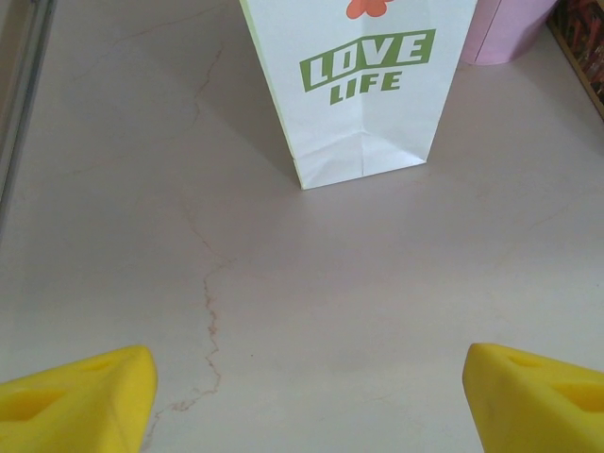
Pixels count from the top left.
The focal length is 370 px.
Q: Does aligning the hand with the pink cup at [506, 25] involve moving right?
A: yes
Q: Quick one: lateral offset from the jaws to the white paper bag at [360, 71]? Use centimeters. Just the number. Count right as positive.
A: 3
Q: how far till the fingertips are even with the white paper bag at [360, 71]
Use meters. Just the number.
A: 0.16
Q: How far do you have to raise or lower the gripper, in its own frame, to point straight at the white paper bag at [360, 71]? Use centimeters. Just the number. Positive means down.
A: -6
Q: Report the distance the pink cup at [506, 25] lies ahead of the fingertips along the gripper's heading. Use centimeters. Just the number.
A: 28
